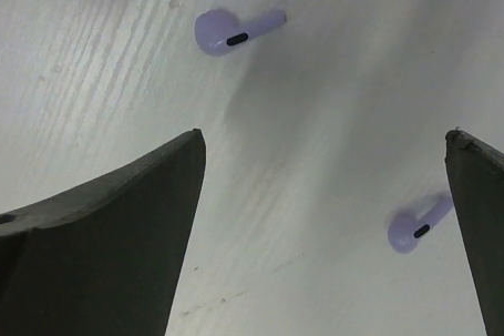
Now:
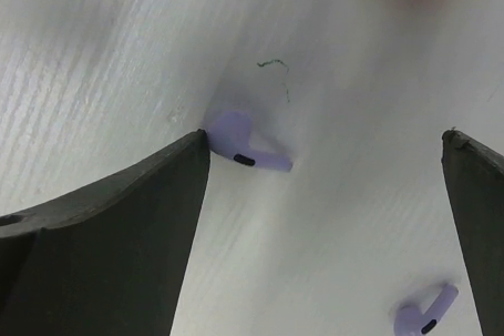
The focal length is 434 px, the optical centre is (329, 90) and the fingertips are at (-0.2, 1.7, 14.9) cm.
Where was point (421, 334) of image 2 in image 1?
[414, 238]
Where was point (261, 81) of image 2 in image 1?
out of view
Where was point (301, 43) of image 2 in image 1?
out of view
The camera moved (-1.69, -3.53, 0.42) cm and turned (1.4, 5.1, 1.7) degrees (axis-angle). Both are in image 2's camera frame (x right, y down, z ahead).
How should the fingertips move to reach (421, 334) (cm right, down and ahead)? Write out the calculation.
In image 1: (414, 238)
Lens distortion: small
Without the rotation = (414, 238) rotated by (-1.4, -5.1, -1.7) degrees = (379, 246)
Shift in y = 246 - 334 = -88 px
Pixels from centre = 246 - 90 = 156 px
Depth = (focal length * move down - pixels from centre * move ahead) / shift = (434 * (-3.53) - 156 * 0.42) / (-88) = (-1532.02 - 65.52) / (-88) = -1597.54 / (-88) = 18.2 cm
Right of the camera ~ 3.9 cm
Down from the camera ~ 10.4 cm
Offset = (right, down, depth) - fingertips = (3.9, 10.4, 18.2) - (-0.2, 1.7, 14.9) = (4.1, 8.7, 3.3) cm
Would closing now pinch that exact spot? no
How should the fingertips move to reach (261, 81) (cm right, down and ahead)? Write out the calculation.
In image 1: out of view, so can't triangulate
Depth by eye ~ 15.0 cm
Right of the camera = (x - centre x) * depth / focal length = (261 - 329) * 15.0 / 434 = -2.4 cm
Down from the camera = (y - centre y) * depth / focal length = (81 - 90) * 15.0 / 434 = -0.3 cm
Offset = (right, down, depth) - fingertips = (-2.4, -0.3, 15.0) - (-0.2, 1.7, 14.9) = (-2.2, -2.0, 0.1) cm
Would closing now pinch that exact spot? no
